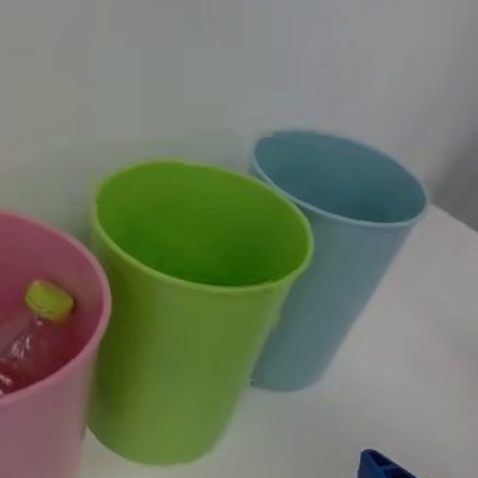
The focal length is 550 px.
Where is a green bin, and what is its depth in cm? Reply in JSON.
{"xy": [230, 261], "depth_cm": 49.7}
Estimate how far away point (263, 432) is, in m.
0.523
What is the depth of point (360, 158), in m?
0.517
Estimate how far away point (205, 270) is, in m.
0.514
